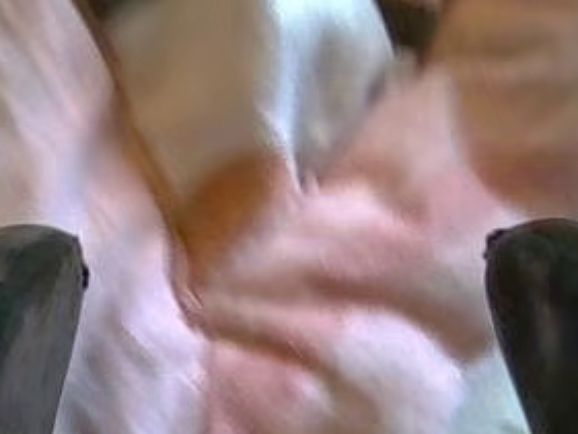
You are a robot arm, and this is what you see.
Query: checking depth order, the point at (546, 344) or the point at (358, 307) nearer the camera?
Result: the point at (546, 344)
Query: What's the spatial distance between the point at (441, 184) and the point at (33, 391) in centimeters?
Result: 6.7 centimeters
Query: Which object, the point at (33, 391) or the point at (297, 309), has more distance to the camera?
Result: the point at (297, 309)
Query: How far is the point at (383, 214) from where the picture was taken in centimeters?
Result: 11.8 centimeters
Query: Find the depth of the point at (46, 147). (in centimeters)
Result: 10.7 centimeters
